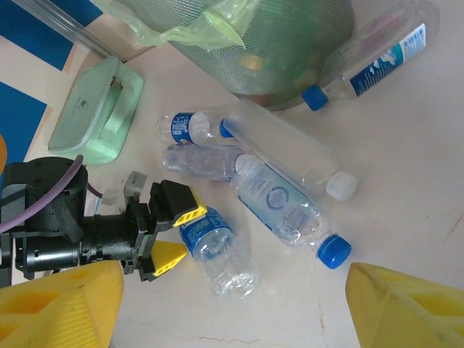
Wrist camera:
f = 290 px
Relative to the camera, the blue-capped bottle seen at 218,250 sits at a depth of 37.1 cm.
Relative to the camera, the pale blue label seen at 411,45 sits at a depth of 31.6 cm.
The length of the blue-capped bottle seen at 218,250 is about 11.5 cm.
From the image, the width of the blue-capped bottle seen at 218,250 is estimated at 6.5 cm.
The direct distance between the pale blue label seen at 411,45 and the blue-capped bottle seen at 218,250 works out to 33.2 cm.
